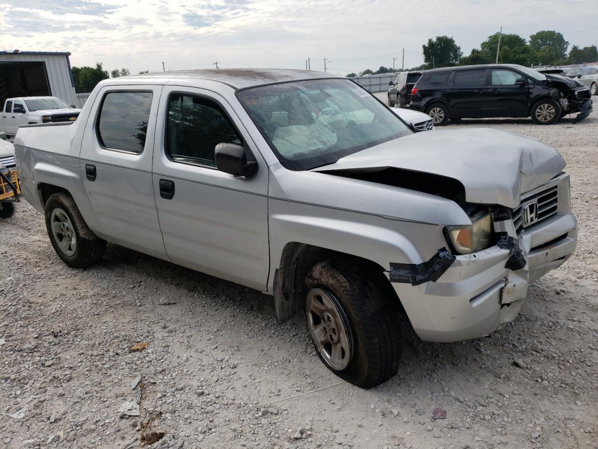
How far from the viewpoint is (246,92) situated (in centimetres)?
348

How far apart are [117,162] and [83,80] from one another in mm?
66210

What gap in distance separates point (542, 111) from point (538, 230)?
12.0 m

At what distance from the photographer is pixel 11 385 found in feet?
11.0

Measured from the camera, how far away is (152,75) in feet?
13.9

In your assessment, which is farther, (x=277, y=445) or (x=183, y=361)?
(x=183, y=361)

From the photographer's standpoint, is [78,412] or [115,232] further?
[115,232]

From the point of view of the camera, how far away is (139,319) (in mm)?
4145

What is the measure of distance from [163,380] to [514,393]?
2.19m

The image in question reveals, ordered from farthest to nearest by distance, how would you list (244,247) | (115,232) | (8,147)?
(8,147), (115,232), (244,247)

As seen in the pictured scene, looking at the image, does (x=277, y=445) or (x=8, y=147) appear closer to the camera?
(x=277, y=445)

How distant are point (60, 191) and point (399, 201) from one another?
3.81m

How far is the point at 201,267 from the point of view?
383 cm

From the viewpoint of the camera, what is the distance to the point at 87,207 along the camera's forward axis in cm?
457

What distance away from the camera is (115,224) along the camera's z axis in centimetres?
436

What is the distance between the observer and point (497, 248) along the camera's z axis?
266 centimetres

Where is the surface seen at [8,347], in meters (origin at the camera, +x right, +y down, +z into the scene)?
(-2.21, 0.93, 3.80)

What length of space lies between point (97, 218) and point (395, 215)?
3.00 meters

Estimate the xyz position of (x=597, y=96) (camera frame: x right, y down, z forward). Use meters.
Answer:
(13.03, -5.58, 21.86)

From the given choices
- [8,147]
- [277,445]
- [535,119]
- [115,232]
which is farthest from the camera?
[535,119]

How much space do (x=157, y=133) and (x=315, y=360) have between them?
2.05 m

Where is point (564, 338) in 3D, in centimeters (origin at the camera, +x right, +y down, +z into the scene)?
(181, 78, 342)

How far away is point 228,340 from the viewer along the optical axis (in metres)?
3.75
